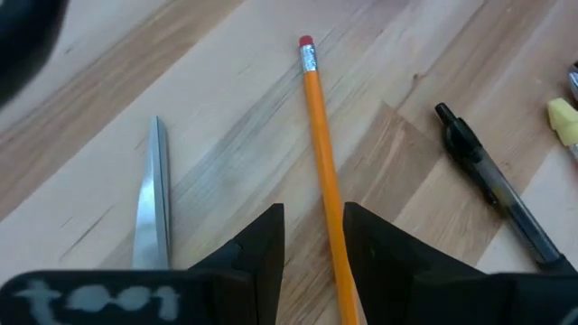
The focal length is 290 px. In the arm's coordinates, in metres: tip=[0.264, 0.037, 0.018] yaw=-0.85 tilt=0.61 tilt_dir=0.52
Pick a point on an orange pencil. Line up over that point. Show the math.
Orange pencil: at (322, 171)
Spot straight below the gripper: (307, 220)
Error right in the picture ≈ 0.007 m
Error up in the picture ≈ 0.022 m
Picture right, in the arm's axes = (cos(yaw), sin(yaw)) = (cos(-0.85), sin(-0.85)) = (0.660, -0.751)
Picture up, in the arm's axes = (-sin(yaw), cos(yaw)) = (0.751, 0.660)
Move = error right × picture right + error up × picture up = 0.007 × (0.660, -0.751) + 0.022 × (0.751, 0.660) = (0.021, 0.009) m
New position = tip + move = (0.264, 0.037) + (0.021, 0.009) = (0.285, 0.046) m
Distance to move = √(0.021² + 0.009²) = 0.023 m
Lined up before moving (within 0.02 m)? 0.023 ≥ 0.02, so no
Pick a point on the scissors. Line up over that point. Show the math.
Scissors: at (152, 193)
Spot straight below the gripper: (307, 220)
Error right in the picture ≈ -0.067 m
Error up in the picture ≈ 0.011 m
Picture right, in the arm's axes = (cos(yaw), sin(yaw)) = (cos(-0.85), sin(-0.85)) = (0.660, -0.751)
Picture up, in the arm's axes = (-sin(yaw), cos(yaw)) = (0.751, 0.660)
Move = error right × picture right + error up × picture up = -0.067 × (0.660, -0.751) + 0.011 × (0.751, 0.660) = (-0.036, 0.058) m
New position = tip + move = (0.264, 0.037) + (-0.036, 0.058) = (0.228, 0.095) m
Distance to move = √((-0.036)² + 0.058²) = 0.068 m
Lined up before moving (within 0.02 m)? 0.068 ≥ 0.02, so no
